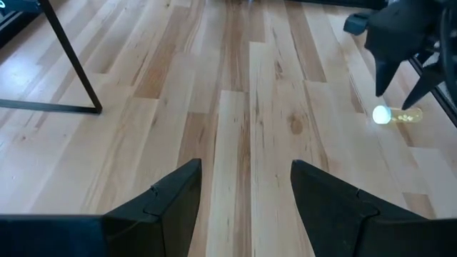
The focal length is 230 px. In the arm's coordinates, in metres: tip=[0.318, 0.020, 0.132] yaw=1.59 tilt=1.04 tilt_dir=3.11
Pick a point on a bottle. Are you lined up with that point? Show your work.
Bottle: at (386, 114)
Spot straight below the gripper: (230, 245)
Gap right in the picture ~ 0.218 m
Gap up in the picture ~ 0.165 m
Picture right, in the arm's axes = (cos(yaw), sin(yaw)) = (cos(1.59), sin(1.59)) = (-0.019, 1.000)
Picture up, in the arm's axes = (-sin(yaw), cos(yaw)) = (-1.000, -0.019)
Move = gap right * picture right + gap up * picture up = 0.218 * (-0.019, 1.000) + 0.165 * (-1.000, -0.019) = (-0.169, 0.215) m
Target = tip + move = (0.318, 0.020) + (-0.169, 0.215) = (0.149, 0.235) m
Distance to move = sqrt((-0.169)**2 + 0.215**2) = 0.273 m
Lined up (within 0.02 m)? 0.273 >= 0.02, so no
